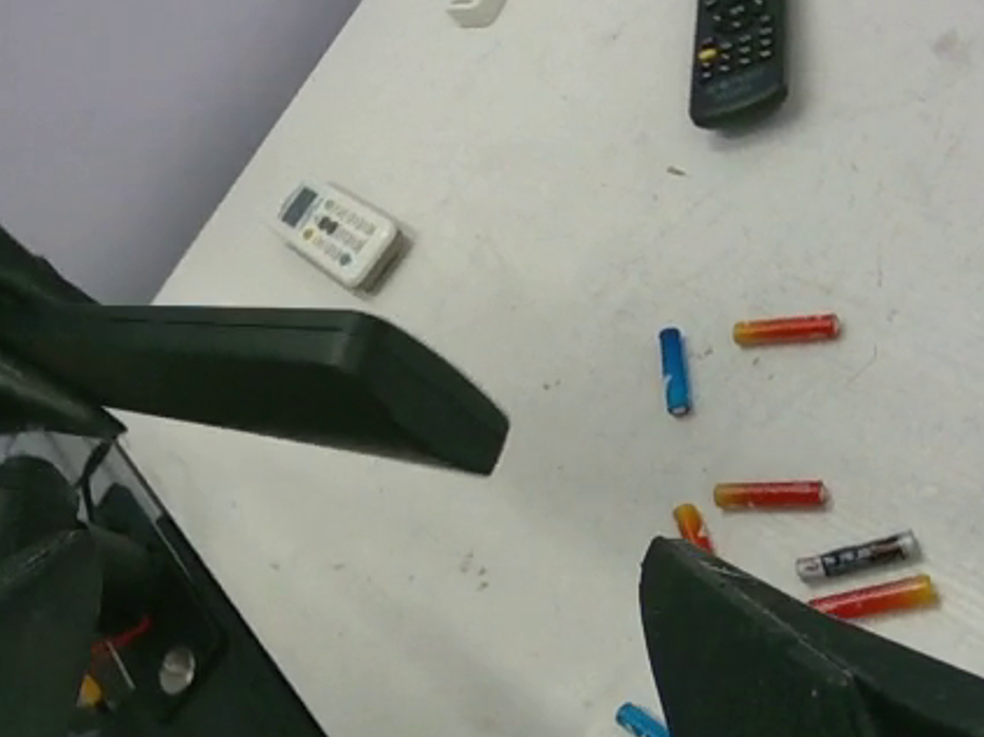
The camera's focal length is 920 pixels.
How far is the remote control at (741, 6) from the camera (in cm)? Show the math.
Actual span: about 4.4 cm
Endpoints: (700, 6), (784, 6)
Apparent span = 784 - 700 = 84 px
Distance from the camera = focal length * actual span / apparent span = 920 * 4.4 / 84 = 48.2 cm
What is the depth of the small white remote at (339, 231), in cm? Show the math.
Actual span: about 5.1 cm
Endpoints: (317, 265), (360, 201)
Apparent span = sqrt((360 - 317)^2 + (265 - 201)^2) = 77 px
Distance from the camera = focal length * actual span / apparent span = 920 * 5.1 / 77 = 60.9 cm
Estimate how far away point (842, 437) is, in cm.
37.0
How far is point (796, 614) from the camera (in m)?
0.11
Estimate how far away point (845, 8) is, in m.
0.45
